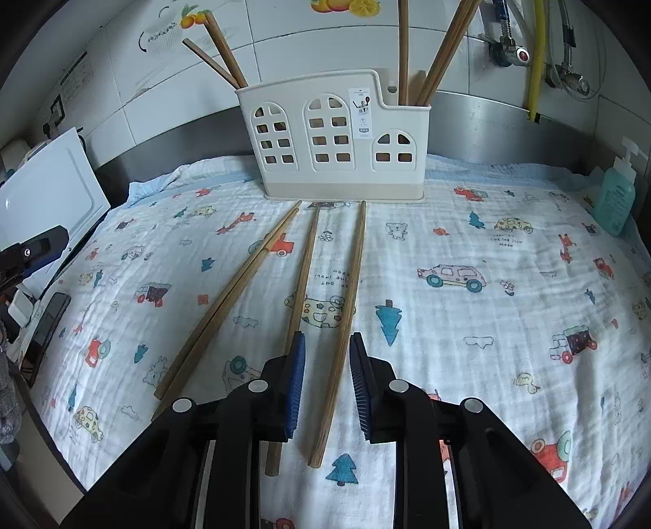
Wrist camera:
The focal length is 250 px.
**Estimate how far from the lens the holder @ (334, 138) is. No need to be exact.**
216 mm

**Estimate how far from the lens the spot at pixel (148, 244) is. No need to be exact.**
272 mm

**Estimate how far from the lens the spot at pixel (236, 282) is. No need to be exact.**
200 mm

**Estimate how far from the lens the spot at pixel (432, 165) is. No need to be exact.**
313 mm

